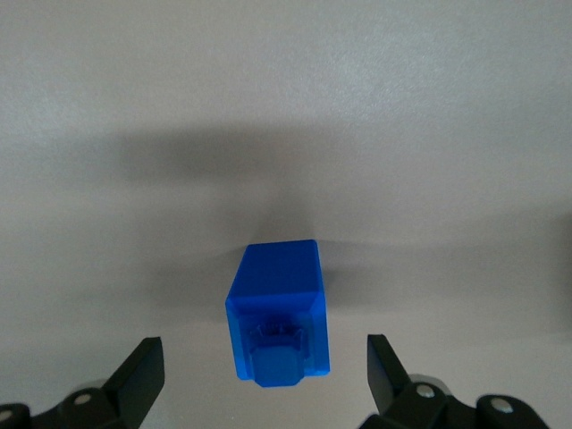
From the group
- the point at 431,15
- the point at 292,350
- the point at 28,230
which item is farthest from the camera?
the point at 28,230

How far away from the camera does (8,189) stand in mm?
212

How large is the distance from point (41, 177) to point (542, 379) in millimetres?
364

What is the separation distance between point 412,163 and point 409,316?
0.104 m

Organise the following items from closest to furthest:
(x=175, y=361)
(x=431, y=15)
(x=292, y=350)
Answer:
(x=292, y=350)
(x=431, y=15)
(x=175, y=361)

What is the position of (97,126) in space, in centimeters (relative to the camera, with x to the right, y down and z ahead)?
(-11.3, -5.2, 20.1)

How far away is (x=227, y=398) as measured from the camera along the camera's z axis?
0.253 metres

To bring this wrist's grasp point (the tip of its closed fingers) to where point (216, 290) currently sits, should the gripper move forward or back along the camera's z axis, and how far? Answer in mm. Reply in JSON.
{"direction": "forward", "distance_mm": 74}

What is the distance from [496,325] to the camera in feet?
0.766

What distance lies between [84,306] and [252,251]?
127 mm

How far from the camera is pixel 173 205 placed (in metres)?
0.213

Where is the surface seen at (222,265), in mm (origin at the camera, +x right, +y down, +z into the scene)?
(-44, 33, 224)

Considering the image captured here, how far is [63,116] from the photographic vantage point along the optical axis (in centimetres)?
20.0

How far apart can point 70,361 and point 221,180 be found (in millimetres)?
177

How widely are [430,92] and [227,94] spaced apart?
11.5 cm

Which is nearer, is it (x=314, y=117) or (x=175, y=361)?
(x=314, y=117)

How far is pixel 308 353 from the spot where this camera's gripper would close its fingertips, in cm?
2.1

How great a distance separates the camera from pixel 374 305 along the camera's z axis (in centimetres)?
23.0

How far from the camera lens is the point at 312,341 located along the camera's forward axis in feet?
0.516

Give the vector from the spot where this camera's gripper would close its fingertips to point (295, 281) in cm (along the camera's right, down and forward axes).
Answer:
(1.2, -2.1, 1.0)

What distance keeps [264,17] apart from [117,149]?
11.3 cm

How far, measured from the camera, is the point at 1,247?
223 mm

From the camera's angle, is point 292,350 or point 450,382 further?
point 450,382

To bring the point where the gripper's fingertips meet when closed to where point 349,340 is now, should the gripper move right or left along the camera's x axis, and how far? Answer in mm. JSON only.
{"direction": "right", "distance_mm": 51}

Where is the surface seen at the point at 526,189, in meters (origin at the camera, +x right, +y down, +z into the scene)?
(0.144, -0.015, 0.207)

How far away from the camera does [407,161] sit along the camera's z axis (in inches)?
8.03

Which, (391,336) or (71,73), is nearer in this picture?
(71,73)
